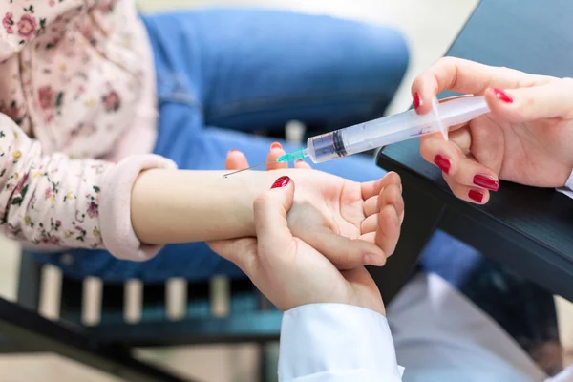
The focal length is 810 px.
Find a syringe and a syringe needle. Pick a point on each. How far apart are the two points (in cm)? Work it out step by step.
Syringe: pixel (388, 130), depth ≈ 47.7 cm
Syringe needle: pixel (249, 168), depth ≈ 51.8 cm
Offset in the image plane ≈ 8.6 cm
Depth offset = 51.8 - 47.7 = 4.1 cm
Distance = √(offset in the image plane² + depth offset²) = √(8.6² + 4.1²) = 9.5 cm
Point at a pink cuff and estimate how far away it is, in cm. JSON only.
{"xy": [121, 207], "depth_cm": 51.2}
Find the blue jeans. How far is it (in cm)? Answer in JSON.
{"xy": [252, 98], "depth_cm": 71.0}
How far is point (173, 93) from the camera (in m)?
0.658
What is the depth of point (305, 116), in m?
0.730
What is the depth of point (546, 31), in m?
0.512
